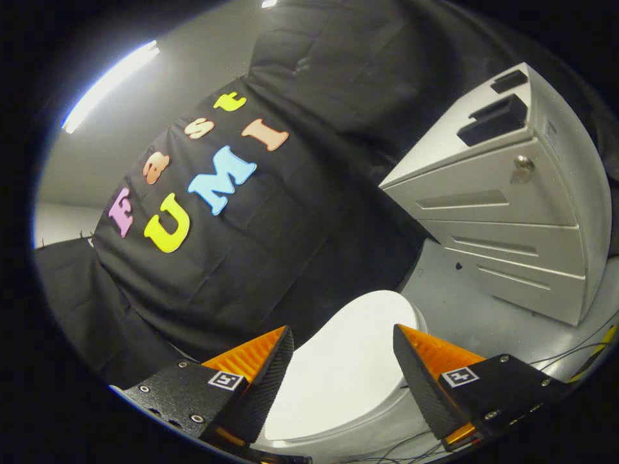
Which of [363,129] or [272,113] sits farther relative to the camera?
[272,113]

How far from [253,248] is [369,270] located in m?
0.64

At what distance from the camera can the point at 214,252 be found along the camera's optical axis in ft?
3.41

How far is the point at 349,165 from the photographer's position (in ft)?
3.90

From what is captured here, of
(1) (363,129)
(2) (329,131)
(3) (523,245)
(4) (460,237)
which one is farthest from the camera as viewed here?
(2) (329,131)

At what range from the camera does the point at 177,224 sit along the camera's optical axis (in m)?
1.04

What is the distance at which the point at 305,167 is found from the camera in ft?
3.79

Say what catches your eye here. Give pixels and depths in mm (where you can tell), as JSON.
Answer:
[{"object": "toilet lid", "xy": [343, 361]}, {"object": "grey drawer cabinet", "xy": [520, 212], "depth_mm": 151}]

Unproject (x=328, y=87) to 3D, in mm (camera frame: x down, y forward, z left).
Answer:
(-850, 842, -57)

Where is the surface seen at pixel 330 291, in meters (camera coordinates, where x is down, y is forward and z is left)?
(0.361, 1.072, -0.105)

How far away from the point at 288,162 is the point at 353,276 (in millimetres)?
811

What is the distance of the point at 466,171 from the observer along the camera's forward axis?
7.24 inches

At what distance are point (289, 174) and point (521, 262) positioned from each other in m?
1.12

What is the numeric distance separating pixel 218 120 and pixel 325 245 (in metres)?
1.19

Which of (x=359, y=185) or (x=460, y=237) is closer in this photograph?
(x=460, y=237)

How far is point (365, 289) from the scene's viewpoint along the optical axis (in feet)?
3.60

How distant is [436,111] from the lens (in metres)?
0.62

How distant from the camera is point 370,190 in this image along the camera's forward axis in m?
1.19
